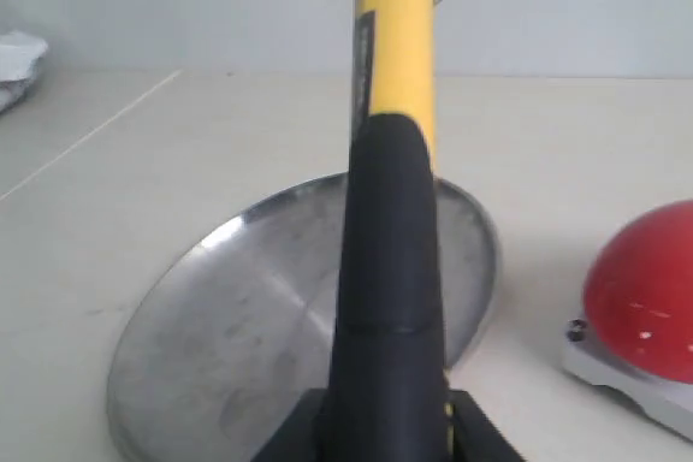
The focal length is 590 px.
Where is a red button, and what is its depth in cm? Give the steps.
Location: (685, 289)
Opposite edges: (665, 205), (665, 426)
Apparent size = 426 - 205 = 221 px
Real size ≈ 9.6 cm
Depth = focal length × real size / apparent size = 590 × 9.6 / 221 = 25.6 cm
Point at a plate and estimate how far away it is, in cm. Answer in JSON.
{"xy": [242, 338], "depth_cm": 39.1}
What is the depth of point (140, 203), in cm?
59.0
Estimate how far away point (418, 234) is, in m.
0.10
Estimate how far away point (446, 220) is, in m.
0.40
